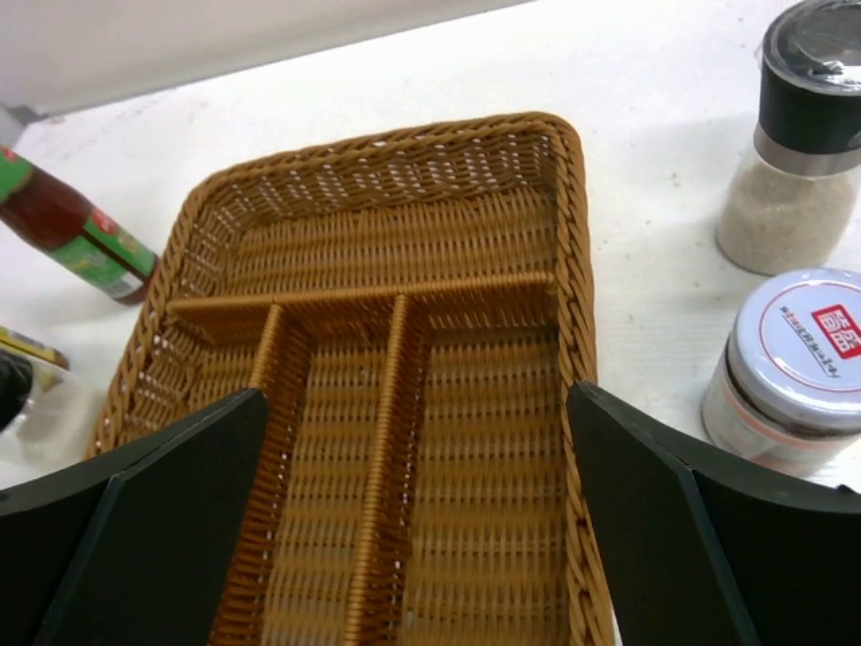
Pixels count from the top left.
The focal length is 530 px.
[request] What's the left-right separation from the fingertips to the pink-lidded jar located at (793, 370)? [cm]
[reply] 13.6 centimetres right
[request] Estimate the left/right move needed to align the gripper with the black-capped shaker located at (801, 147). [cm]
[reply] 16.8 centimetres right
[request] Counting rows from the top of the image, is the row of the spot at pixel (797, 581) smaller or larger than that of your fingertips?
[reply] larger
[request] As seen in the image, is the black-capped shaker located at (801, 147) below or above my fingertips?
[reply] above
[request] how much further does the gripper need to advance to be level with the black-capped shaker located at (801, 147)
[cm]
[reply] about 12.7 centimetres
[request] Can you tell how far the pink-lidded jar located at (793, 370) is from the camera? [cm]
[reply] about 19.0 centimetres
